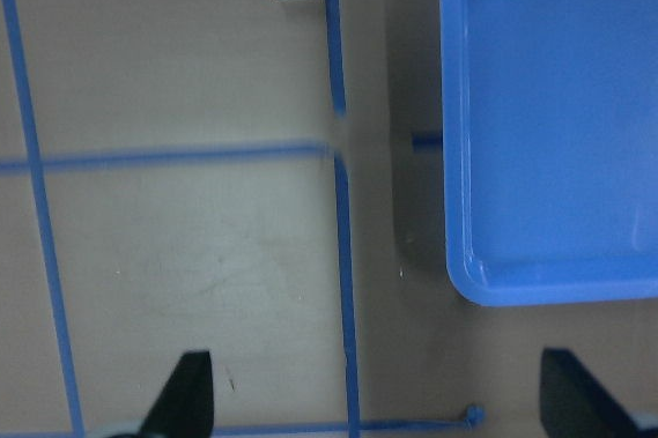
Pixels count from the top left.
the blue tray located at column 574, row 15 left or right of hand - Right
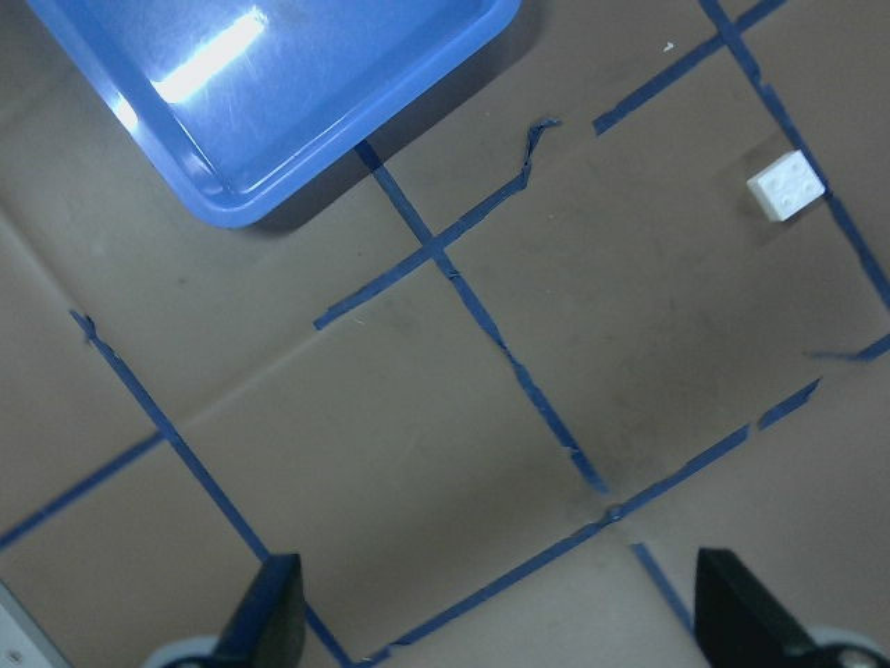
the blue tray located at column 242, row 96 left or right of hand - Left
